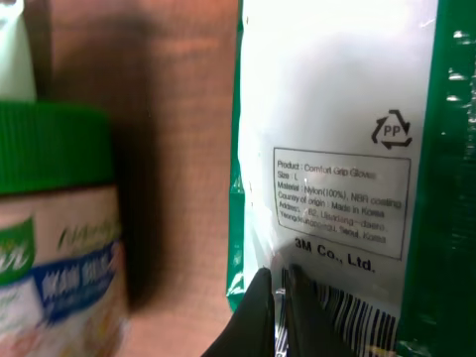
the jar left/right of gripper = left
alignment offset from the gripper's centerline to the teal packet = right 3.3cm, up 5.2cm
the jar depth = 8.0cm
depth at the teal packet = 7.6cm
Own-frame vertical gripper shift toward the jar = up
